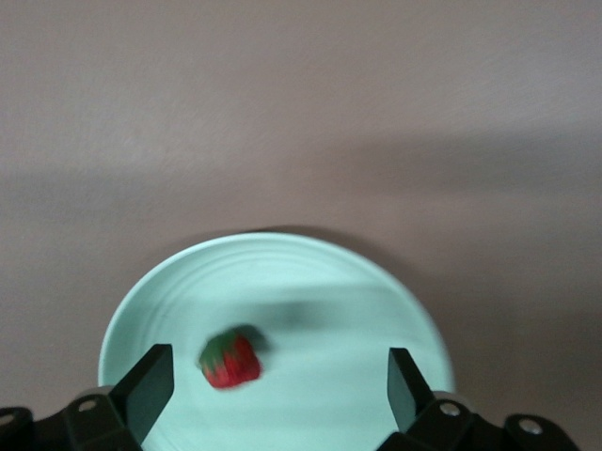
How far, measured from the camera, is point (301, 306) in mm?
211

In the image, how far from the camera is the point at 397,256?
8.13 inches

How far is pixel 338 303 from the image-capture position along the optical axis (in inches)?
8.20

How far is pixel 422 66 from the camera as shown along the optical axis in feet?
0.605

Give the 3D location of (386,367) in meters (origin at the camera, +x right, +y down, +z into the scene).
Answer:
(0.048, 0.082, 0.214)

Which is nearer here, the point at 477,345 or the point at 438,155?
the point at 438,155

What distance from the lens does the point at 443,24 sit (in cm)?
18.0

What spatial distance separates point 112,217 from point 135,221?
14 millimetres

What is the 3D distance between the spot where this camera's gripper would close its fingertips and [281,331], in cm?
5.2

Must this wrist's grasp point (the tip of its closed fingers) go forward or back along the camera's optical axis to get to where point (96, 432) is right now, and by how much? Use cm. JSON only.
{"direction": "back", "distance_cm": 7.6}

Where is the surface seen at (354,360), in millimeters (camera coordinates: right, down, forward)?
(30, 78, 216)

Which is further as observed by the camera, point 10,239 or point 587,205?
point 10,239

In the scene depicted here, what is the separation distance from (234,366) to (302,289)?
0.055 metres

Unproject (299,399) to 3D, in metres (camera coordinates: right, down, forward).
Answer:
(-0.003, 0.106, 0.226)

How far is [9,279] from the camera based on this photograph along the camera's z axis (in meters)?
0.228

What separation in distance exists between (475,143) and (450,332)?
0.109 metres

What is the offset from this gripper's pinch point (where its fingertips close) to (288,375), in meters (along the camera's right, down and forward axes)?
(0.001, 0.027, 0.059)

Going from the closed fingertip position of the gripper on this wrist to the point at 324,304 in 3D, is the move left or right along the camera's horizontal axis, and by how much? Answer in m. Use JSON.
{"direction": "right", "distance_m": 0.022}

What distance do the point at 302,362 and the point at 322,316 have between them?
0.109ft

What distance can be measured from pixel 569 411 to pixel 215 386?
0.698ft

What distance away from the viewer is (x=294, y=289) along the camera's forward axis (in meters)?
0.209

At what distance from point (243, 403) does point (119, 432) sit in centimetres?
15.7

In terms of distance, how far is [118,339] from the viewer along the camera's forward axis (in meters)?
0.205

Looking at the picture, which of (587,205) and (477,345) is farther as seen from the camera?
(477,345)

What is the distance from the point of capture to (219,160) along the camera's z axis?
0.664 ft
